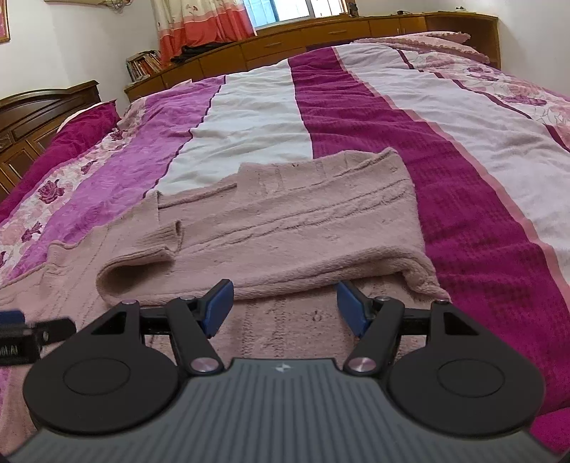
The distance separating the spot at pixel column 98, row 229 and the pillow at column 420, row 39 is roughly 115 cm.
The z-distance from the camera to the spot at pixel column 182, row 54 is 190 cm.
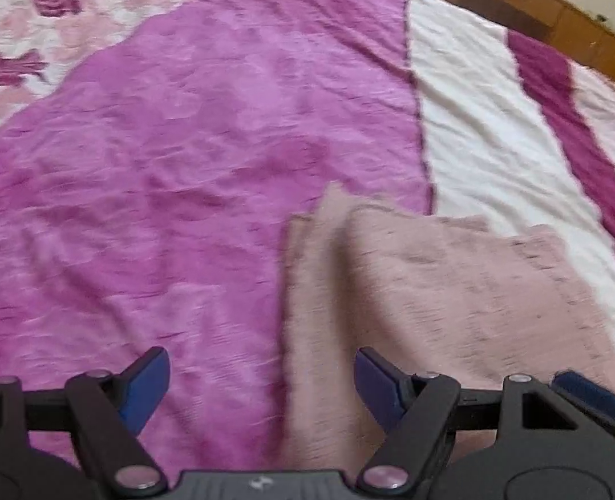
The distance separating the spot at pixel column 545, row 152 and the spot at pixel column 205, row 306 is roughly 60 cm.
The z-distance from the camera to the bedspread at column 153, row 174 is 32 cm.
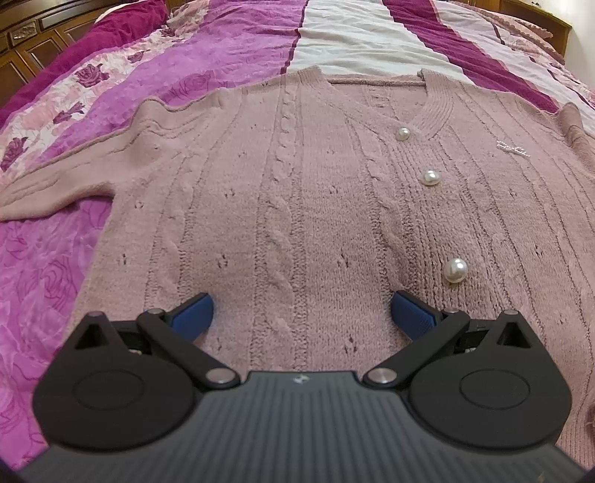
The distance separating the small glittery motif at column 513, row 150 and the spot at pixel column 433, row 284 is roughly 18 cm.
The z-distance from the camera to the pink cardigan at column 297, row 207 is 17 cm.
